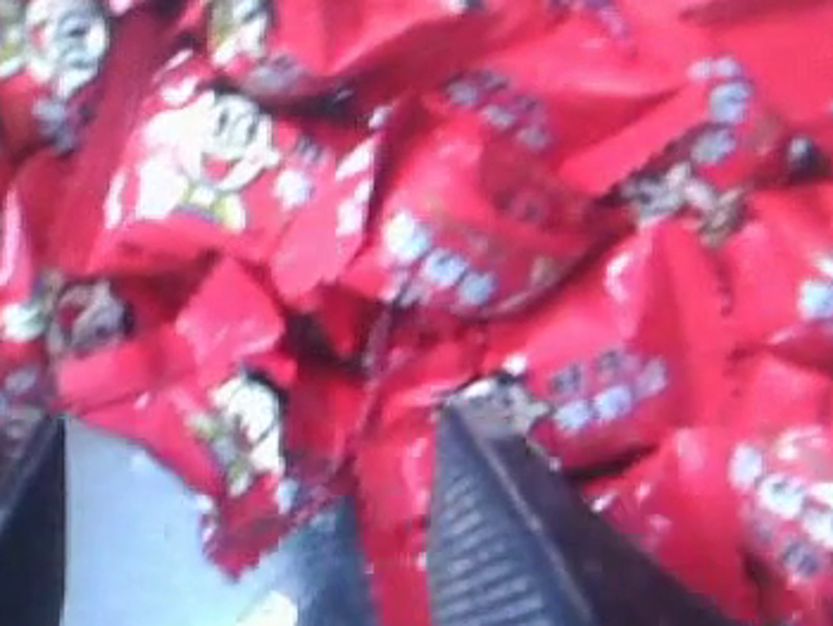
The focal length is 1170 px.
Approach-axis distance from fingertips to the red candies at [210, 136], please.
2.0 centimeters
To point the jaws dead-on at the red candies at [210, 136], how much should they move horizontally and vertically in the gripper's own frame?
0.4 centimeters left; 3.1 centimeters up
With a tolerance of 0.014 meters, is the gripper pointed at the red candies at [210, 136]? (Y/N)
N
